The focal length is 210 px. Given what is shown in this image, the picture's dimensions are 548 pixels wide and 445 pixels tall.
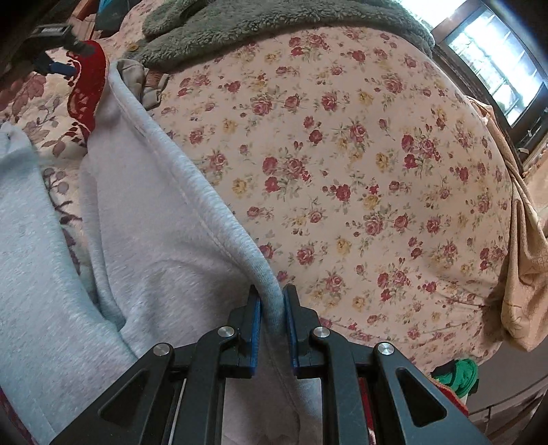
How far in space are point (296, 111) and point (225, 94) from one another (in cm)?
13.0

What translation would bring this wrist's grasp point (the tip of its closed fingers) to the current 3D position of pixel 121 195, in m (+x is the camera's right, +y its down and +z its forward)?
(-0.139, -0.073, 0.027)

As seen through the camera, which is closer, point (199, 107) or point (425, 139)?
point (425, 139)

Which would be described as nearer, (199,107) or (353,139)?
(353,139)

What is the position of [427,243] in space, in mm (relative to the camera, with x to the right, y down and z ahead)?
(269, 13, 286)

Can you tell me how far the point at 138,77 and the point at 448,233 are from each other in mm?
629

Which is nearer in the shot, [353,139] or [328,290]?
[353,139]

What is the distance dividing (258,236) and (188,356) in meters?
0.252

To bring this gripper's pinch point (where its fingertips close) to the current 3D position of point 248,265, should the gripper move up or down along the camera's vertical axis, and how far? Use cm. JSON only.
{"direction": "up", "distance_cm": 2.2}

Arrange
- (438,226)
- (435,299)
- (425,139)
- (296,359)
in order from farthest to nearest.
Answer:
(435,299), (438,226), (425,139), (296,359)

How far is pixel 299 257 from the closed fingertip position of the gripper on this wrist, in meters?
0.185

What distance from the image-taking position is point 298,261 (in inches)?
12.19

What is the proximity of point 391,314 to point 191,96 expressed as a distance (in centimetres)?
52.8

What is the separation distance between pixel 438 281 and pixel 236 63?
553mm

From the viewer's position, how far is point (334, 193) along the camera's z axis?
295 mm

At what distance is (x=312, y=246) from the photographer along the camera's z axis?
0.306 metres

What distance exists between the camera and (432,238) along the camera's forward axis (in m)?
0.280

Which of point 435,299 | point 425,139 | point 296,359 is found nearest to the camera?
point 296,359

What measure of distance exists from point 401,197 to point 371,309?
18.8 centimetres

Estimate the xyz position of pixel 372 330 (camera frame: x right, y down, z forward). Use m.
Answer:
(0.174, 0.163, 0.304)

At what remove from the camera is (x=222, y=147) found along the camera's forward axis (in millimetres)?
304

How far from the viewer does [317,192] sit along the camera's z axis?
0.299m

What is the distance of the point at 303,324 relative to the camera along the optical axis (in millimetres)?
81

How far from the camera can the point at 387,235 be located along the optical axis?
30.1cm

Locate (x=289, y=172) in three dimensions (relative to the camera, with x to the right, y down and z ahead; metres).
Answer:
(0.028, -0.093, 0.299)

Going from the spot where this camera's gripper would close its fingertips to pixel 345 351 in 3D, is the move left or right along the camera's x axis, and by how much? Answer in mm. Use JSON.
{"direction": "right", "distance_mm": 26}

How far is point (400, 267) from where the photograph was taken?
1.013ft
